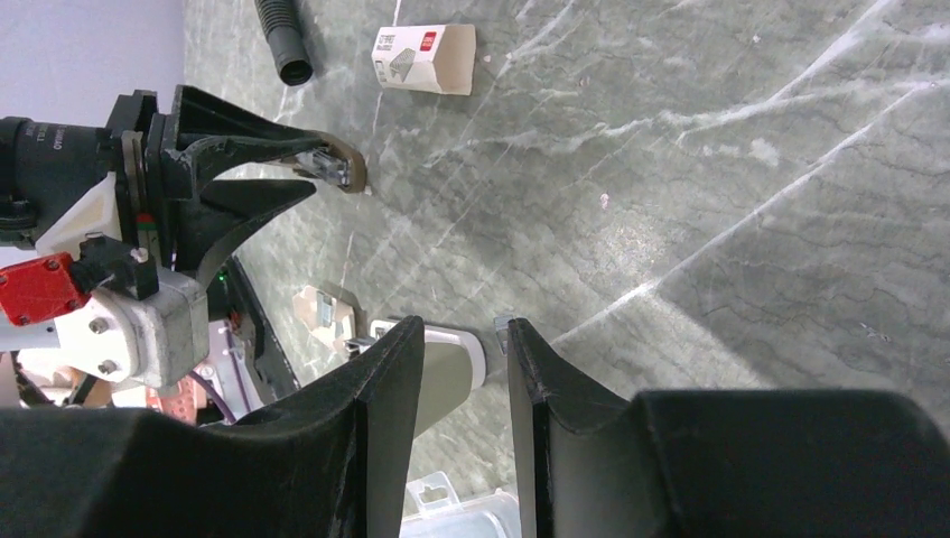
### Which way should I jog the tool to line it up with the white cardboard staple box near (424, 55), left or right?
left

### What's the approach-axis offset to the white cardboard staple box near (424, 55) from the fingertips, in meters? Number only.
0.120

